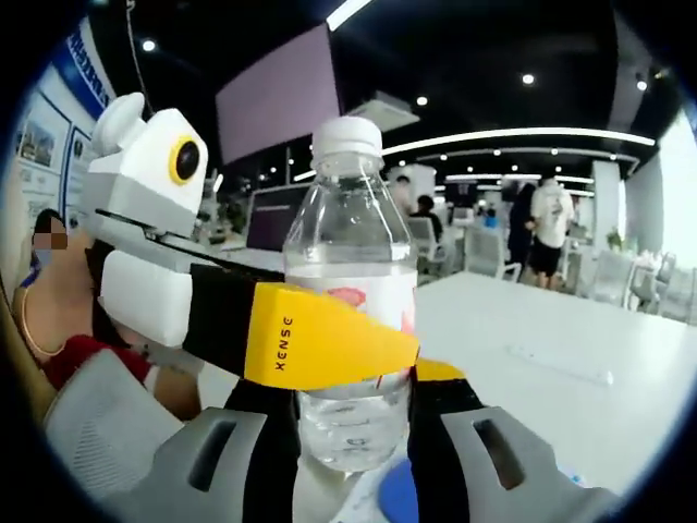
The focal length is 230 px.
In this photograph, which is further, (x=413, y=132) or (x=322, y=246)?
(x=413, y=132)

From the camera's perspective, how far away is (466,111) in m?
2.84

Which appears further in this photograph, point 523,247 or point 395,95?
point 395,95

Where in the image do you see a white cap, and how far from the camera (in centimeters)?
(347,137), 8.5 centimeters

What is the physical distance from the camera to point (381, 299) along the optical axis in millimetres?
78

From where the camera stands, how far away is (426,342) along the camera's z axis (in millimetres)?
494

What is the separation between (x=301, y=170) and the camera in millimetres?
4932

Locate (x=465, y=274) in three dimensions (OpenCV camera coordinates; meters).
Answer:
(0.568, 0.085, 1.073)

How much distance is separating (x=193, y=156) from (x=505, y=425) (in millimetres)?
177

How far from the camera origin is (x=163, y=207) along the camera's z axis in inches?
3.42

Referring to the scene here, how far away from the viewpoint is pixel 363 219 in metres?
0.08

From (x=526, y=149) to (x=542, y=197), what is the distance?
3146mm

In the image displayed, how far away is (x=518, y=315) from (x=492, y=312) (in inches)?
3.64

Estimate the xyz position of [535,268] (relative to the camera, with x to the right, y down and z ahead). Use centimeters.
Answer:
(203.5, 12.7, 200.0)

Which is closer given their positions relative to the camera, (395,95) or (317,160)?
(317,160)

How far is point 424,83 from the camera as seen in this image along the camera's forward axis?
7.690 ft

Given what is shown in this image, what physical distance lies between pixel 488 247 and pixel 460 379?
245.2 cm

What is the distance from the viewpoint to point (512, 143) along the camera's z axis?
3.65m
